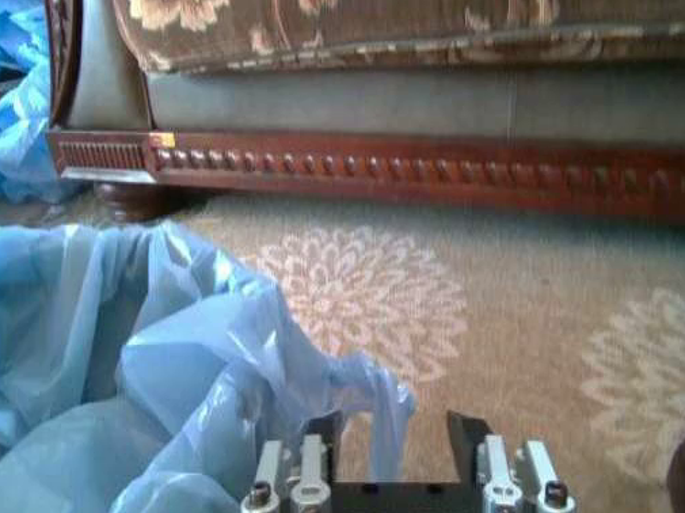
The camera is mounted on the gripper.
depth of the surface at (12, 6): 1.264m
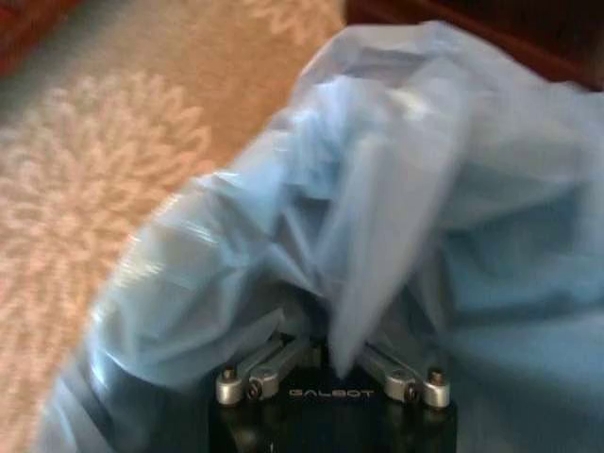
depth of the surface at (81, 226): 0.426m
